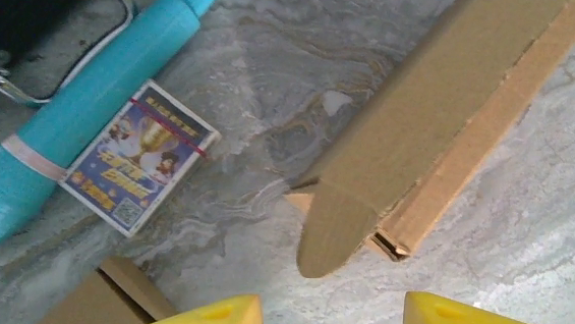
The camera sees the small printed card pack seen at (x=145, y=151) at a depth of 26 cm.
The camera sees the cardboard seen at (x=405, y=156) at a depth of 13 cm.
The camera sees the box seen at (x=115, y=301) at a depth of 22 cm.
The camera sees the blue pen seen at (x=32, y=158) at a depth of 23 cm.
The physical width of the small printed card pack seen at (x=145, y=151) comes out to 6 cm.
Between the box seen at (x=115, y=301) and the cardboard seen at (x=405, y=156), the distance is 19 cm.
